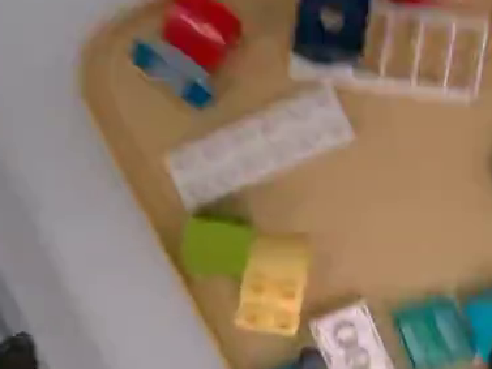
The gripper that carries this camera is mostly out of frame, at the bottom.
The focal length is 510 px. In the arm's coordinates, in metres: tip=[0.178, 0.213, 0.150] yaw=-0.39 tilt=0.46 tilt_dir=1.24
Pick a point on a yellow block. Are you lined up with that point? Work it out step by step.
Yellow block: at (274, 279)
Going straight down, the gripper lands at: (276, 235)
Offset right in the image ≈ -0.002 m
Offset up in the image ≈ -0.021 m
Image right, in the arm's axes = (cos(yaw), sin(yaw)) = (cos(-0.39), sin(-0.39)) = (0.925, -0.380)
Image up, in the arm's axes = (-sin(yaw), cos(yaw)) = (0.380, 0.925)
Move = offset right × image right + offset up × image up = -0.002 × (0.925, -0.380) + (-0.021) × (0.380, 0.925) = (-0.010, -0.019) m
Goal = tip + move = (0.178, 0.213) + (-0.010, -0.019) = (0.168, 0.194) m
Distance to move = √((-0.010)² + (-0.019)²) = 0.021 m
Lined up (within 0.02 m)? 0.021 ≥ 0.02, so no
